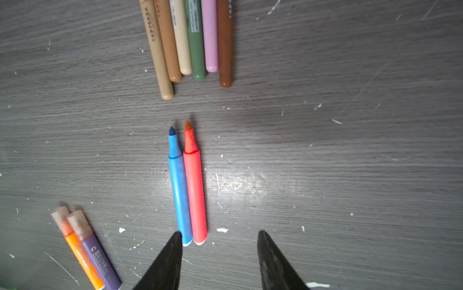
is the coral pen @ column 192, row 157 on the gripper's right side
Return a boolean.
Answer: false
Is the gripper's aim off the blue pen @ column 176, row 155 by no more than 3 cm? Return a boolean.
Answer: false
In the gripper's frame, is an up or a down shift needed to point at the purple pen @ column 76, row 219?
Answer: down
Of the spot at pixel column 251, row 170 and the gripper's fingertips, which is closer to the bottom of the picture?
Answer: the gripper's fingertips
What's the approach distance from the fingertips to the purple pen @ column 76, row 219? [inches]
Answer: 3.4 in
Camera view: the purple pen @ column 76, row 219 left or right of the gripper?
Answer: left
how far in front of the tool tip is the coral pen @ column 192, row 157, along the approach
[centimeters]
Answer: 6.2 cm
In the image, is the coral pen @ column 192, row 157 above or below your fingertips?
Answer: above
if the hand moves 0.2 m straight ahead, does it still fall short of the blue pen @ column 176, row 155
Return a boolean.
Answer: false
